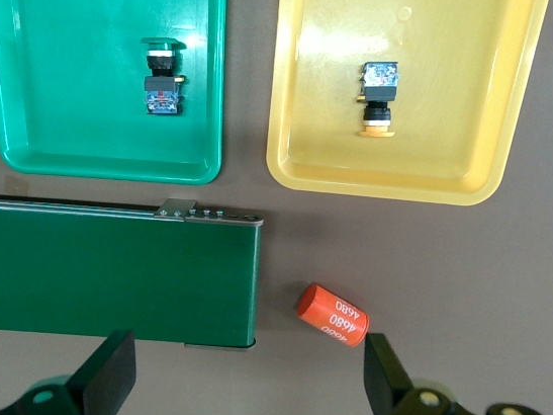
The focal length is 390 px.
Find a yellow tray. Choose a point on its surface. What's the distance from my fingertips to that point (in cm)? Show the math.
Where the fingertips would meet: at (253, 342), depth: about 16.4 cm
Yellow tray: at (457, 18), depth: about 41.3 cm
Forward = object depth - fingertip depth = 41.3 - 16.4 = 24.9 cm
Right of the fingertips: about 20.0 cm
Down from the fingertips: about -25.3 cm
Straight-line distance = sqrt(forward^2 + right^2 + down^2) = sqrt(24.9^2 + 20.0^2 + (-25.3)^2) = 40.7 cm
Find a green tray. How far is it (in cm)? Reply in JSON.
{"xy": [67, 20], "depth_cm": 42.1}
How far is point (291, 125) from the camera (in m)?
0.449
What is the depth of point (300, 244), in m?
0.490
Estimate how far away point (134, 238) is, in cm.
41.9
